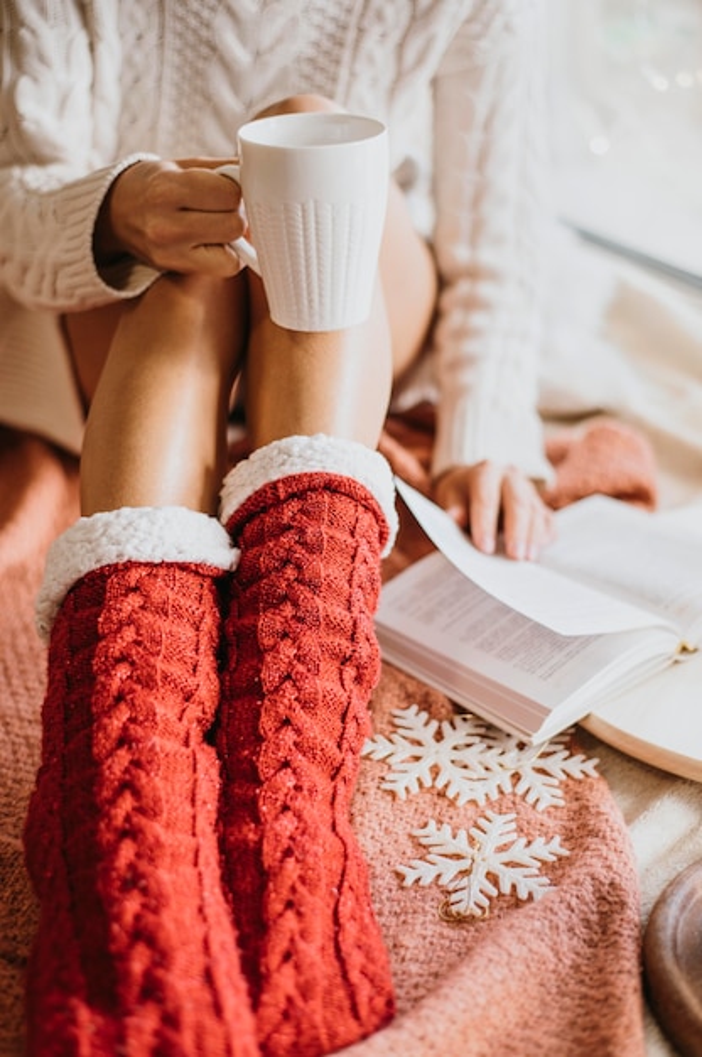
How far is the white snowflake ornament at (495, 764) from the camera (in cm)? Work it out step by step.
Edge pixels: (365, 746), (598, 775)
Real size ≈ 17.3 cm
Size in the image = √((598 − 365)² + (775 − 746)²) = 235 px
Focal length ≈ 1010 px
Depth = focal length × real size / size in the image = 1010 × 17.3 / 235 = 74.4 cm
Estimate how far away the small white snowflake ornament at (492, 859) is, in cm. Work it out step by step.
Edge pixels: (400, 864), (553, 863)
Real size ≈ 10.0 cm
Size in the image = √((553 − 400)² + (864 − 863)²) = 153 px
Depth = focal length × real size / size in the image = 1010 × 10.0 / 153 = 66.0 cm
